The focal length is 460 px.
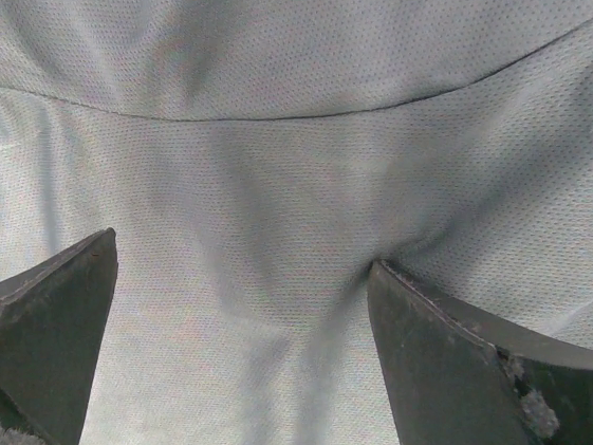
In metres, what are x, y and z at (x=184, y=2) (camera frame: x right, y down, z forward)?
(-0.033, -0.065, 0.131)

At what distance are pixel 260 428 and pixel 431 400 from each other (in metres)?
0.112

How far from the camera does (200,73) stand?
139 millimetres

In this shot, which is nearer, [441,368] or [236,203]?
[441,368]

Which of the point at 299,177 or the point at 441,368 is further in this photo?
the point at 299,177

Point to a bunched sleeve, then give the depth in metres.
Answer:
(271, 33), 0.131 metres

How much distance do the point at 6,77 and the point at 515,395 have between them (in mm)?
172

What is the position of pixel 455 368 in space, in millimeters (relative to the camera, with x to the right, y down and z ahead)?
(30, 28, 91)

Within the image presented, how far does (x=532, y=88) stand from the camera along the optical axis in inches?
4.99

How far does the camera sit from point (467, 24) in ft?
0.396

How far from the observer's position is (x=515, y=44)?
0.121 metres

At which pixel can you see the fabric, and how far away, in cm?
[239, 202], 15.4 cm

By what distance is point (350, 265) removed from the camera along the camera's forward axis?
0.155 m

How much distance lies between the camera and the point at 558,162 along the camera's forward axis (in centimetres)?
13.1

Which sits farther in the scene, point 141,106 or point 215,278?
point 215,278

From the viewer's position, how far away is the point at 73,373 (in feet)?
0.362

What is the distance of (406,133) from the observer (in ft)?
0.447

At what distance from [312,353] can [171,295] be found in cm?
5.8

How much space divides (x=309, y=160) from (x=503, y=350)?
83 millimetres
